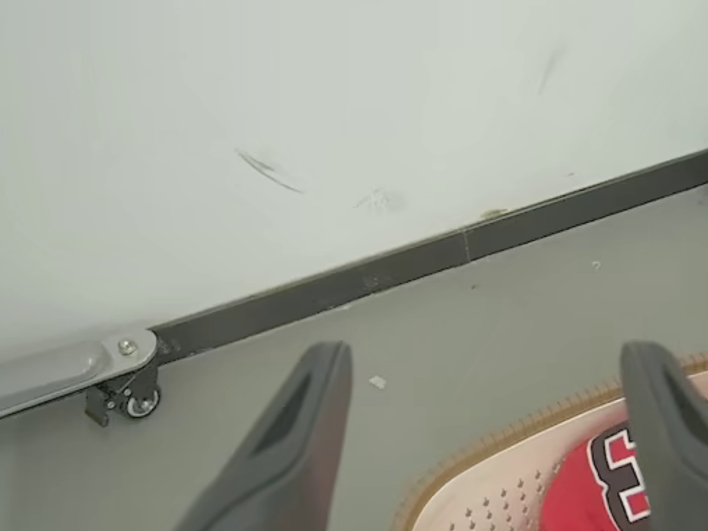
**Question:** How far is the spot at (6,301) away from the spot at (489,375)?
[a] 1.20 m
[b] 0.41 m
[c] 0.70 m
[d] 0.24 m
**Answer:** b

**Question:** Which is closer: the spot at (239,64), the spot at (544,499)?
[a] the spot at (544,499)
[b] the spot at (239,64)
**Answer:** a

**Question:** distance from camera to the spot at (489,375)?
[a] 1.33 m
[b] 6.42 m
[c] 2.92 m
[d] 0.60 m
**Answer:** d

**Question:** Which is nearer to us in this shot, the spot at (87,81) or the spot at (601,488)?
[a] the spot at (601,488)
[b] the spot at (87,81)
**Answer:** a

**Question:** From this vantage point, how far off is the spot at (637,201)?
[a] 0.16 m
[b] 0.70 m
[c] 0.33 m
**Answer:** b

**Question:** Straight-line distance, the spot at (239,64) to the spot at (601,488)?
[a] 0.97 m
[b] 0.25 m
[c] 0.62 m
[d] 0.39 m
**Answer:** d

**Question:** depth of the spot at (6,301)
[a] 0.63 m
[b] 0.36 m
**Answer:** a

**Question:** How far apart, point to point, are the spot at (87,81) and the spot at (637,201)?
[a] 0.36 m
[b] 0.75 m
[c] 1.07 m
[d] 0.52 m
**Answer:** d

